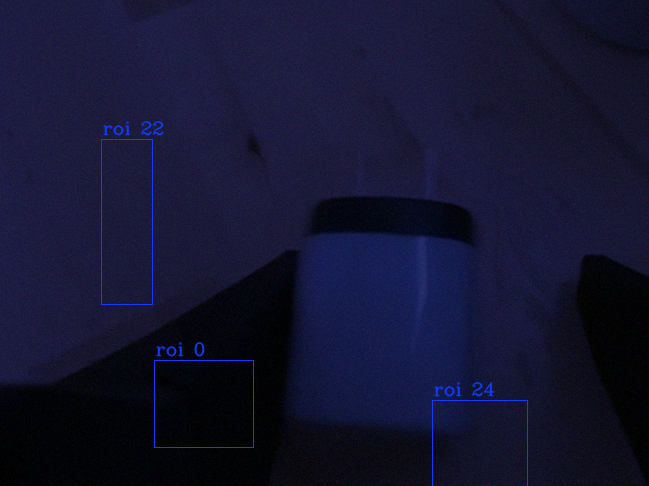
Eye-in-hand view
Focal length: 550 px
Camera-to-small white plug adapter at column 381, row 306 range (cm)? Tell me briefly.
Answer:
I'd say 7.8 centimetres.
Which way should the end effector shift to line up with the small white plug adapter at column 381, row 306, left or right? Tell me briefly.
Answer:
Left, I think.
